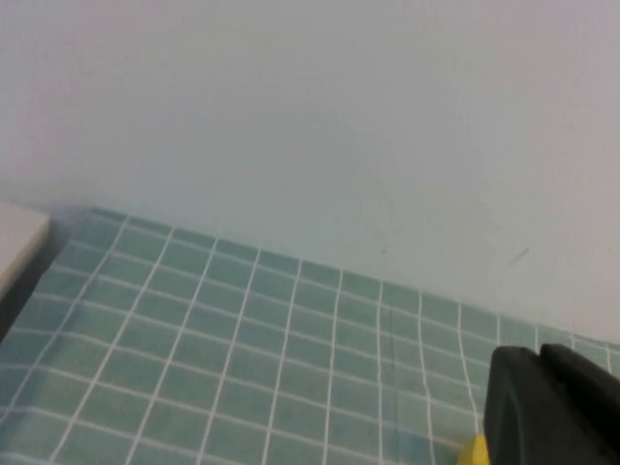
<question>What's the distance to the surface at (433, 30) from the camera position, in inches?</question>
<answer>20.0 inches</answer>
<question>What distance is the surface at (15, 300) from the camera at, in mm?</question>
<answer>564 millimetres</answer>
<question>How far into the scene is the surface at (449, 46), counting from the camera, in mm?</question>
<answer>518 millimetres</answer>
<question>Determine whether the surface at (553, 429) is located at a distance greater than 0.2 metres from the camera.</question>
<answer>no</answer>
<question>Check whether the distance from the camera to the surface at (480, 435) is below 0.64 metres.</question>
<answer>yes</answer>
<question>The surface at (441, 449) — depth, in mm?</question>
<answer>514 millimetres</answer>
